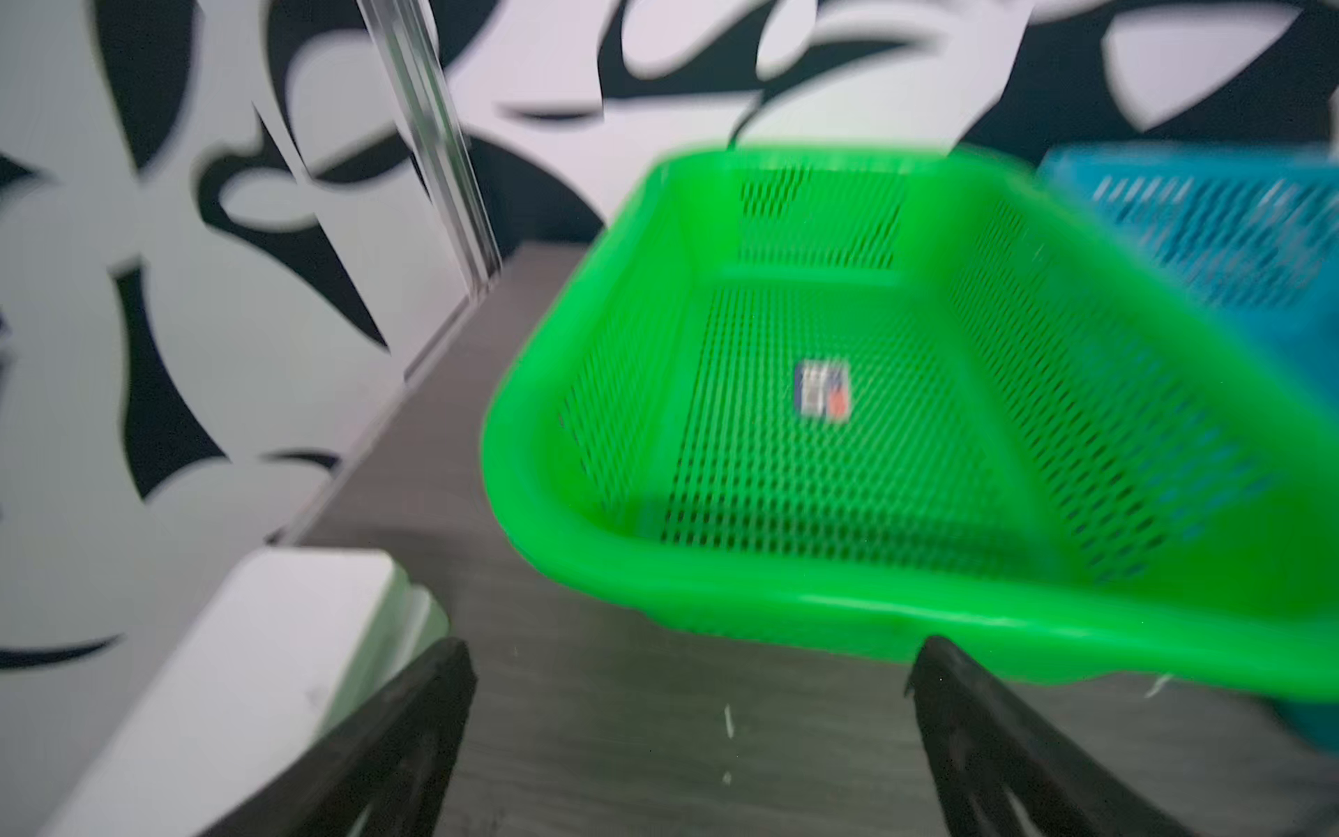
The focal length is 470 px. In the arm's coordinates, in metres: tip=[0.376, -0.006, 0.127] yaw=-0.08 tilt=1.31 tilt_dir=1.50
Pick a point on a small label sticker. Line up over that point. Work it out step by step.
Small label sticker: pixel (820, 376)
Going straight down, the gripper lands at: (693, 798)
Gap right in the picture ≈ 0.090 m
Gap up in the picture ≈ 0.211 m
Picture right, in the arm's axes = (cos(yaw), sin(yaw)) = (cos(-0.08), sin(-0.08)) = (0.997, -0.080)
Picture up, in the arm's axes = (-sin(yaw), cos(yaw)) = (0.080, 0.997)
Move = gap right × picture right + gap up × picture up = 0.090 × (0.997, -0.080) + 0.211 × (0.080, 0.997) = (0.107, 0.203) m
Goal = tip + move = (0.376, -0.006) + (0.107, 0.203) = (0.483, 0.197) m
Length of the move = √(0.107² + 0.203²) = 0.229 m
Lined up before moving (within 0.02 m)? 0.229 ≥ 0.02, so no
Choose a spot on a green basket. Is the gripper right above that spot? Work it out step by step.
Green basket: pixel (1067, 498)
Going straight down, the gripper lands at: (693, 798)
Gap right in the picture ≈ 0.174 m
Gap up in the picture ≈ 0.096 m
Picture right, in the arm's axes = (cos(yaw), sin(yaw)) = (cos(-0.08), sin(-0.08)) = (0.997, -0.080)
Picture up, in the arm's axes = (-sin(yaw), cos(yaw)) = (0.080, 0.997)
Move = gap right × picture right + gap up × picture up = 0.174 × (0.997, -0.080) + 0.096 × (0.080, 0.997) = (0.181, 0.082) m
Goal = tip + move = (0.376, -0.006) + (0.181, 0.082) = (0.557, 0.076) m
Length of the move = √(0.181² + 0.082²) = 0.199 m
Lined up (within 0.02 m)? 0.199 ≥ 0.02, so no
